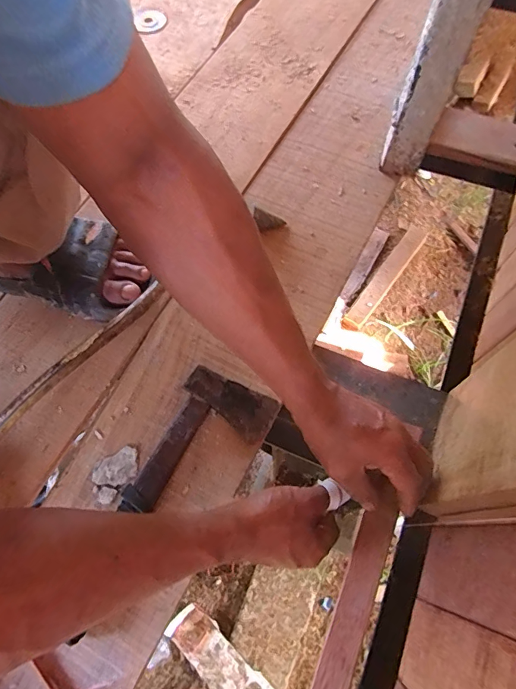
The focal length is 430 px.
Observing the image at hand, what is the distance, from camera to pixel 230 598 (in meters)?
1.178

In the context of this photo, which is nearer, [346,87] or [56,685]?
[56,685]

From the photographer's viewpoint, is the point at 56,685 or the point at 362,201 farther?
the point at 362,201

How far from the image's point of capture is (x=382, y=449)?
0.368 metres

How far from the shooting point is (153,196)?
28.2 centimetres

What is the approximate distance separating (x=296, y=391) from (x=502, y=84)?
2.196m

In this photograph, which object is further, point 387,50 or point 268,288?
point 387,50

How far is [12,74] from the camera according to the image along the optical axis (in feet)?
0.617

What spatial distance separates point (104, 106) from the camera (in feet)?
0.706

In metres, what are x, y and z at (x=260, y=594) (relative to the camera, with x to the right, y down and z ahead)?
(0.006, 0.676, 1.164)

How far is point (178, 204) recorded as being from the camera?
28.5 cm

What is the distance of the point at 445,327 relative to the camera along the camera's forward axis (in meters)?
1.476

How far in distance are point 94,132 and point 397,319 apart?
1397 mm

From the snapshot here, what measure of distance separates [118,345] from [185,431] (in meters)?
0.142

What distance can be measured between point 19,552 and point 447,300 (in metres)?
1.579

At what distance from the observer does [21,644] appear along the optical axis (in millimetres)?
234

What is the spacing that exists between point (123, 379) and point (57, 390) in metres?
0.075

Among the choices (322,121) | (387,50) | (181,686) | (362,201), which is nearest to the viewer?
(362,201)

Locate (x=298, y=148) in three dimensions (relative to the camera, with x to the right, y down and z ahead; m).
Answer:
(0.060, -0.291, 0.638)

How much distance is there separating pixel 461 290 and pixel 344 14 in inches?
42.09

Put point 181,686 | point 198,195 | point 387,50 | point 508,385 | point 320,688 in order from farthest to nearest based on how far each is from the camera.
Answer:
point 181,686 > point 387,50 > point 320,688 > point 508,385 > point 198,195

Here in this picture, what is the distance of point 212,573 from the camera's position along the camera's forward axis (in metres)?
1.223

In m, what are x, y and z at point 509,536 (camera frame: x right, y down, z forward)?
(0.165, 0.126, 0.282)
